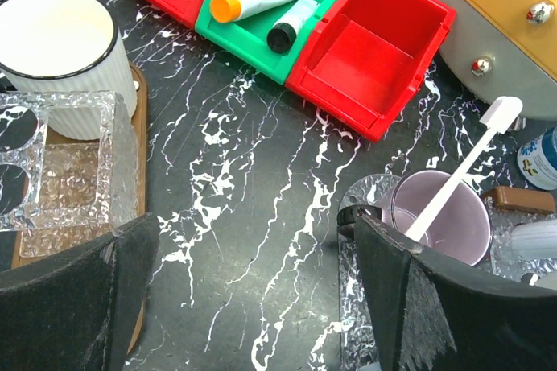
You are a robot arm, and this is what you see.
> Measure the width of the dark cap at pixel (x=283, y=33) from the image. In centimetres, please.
approx. 3.1 cm
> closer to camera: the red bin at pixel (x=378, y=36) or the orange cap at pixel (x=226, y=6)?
the orange cap
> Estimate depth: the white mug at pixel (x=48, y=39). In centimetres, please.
approx. 24.8 cm
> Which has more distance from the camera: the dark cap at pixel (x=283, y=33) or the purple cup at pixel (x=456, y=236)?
the dark cap
